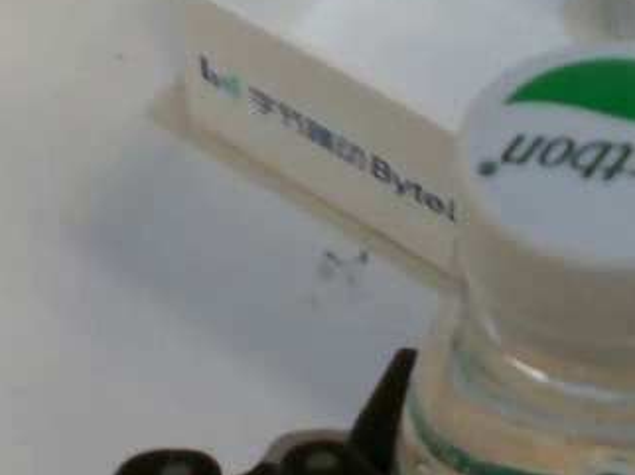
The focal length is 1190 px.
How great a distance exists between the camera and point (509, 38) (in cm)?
49.1

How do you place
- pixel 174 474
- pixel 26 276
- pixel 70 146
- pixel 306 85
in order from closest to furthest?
pixel 174 474 < pixel 306 85 < pixel 26 276 < pixel 70 146

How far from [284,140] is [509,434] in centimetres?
29.9

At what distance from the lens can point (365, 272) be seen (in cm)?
43.3

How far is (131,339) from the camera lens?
419mm

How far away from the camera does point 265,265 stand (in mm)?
435

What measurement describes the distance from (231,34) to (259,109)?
35 millimetres

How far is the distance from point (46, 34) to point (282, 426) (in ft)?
0.669

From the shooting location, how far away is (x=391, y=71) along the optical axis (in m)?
0.484

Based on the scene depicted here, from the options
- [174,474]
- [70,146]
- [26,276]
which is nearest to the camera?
[174,474]

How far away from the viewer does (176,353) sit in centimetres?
41.6

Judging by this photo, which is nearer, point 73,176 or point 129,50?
point 73,176

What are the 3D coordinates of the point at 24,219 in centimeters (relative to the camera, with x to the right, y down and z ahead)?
(-10.9, -0.7, 44.7)

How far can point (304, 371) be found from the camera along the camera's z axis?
41.1 cm

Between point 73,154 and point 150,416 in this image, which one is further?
point 73,154

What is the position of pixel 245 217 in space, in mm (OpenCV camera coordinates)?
(-27, -7, 447)

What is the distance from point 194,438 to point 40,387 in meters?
0.056

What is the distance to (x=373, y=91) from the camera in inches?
14.82

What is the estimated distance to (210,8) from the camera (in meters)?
0.401

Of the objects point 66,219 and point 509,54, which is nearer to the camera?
point 66,219

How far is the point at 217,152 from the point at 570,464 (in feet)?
1.099

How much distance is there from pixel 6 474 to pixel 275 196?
138 mm

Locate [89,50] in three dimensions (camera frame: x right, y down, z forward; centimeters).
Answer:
(-9.4, -7.8, 49.3)
